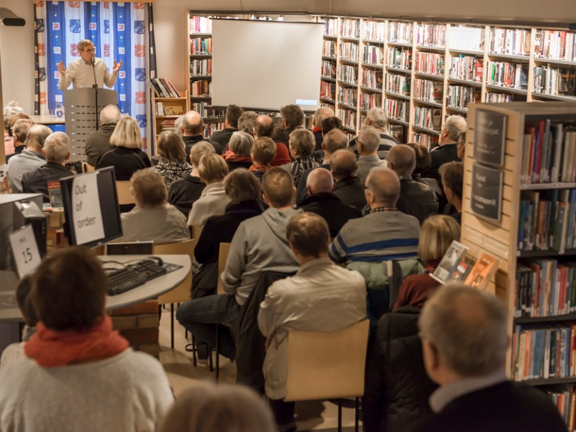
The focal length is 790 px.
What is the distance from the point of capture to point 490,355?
6.24 ft

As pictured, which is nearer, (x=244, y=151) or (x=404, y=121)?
(x=244, y=151)

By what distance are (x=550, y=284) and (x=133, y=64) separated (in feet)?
31.2

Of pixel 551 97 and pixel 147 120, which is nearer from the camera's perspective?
pixel 551 97

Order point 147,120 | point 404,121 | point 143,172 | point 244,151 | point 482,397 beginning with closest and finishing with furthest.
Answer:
point 482,397
point 143,172
point 244,151
point 404,121
point 147,120

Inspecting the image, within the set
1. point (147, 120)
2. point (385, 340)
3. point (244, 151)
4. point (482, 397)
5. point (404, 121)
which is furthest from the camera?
point (147, 120)

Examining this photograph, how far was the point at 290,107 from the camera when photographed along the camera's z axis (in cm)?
839

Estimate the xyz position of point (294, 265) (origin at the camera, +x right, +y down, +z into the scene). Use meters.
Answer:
(0.04, 0.26, 4.09)

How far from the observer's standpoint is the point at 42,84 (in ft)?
37.8

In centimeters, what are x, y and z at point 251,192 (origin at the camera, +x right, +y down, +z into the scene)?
(-22, -14, 465)

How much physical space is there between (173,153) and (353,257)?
277 centimetres

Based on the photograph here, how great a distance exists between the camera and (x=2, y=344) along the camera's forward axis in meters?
3.14

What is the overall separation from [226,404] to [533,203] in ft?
7.90

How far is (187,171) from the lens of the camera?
6.53 m

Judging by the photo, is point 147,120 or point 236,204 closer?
point 236,204

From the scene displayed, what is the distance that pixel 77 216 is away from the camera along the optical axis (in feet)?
12.1

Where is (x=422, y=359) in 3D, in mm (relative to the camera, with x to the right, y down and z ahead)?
(560, 600, 3280)

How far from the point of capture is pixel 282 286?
3.54 m

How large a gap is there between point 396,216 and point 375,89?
694cm

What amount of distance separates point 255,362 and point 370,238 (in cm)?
87

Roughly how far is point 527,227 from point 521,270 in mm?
207

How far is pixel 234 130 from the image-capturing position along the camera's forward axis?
27.4 ft

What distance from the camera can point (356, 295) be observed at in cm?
355
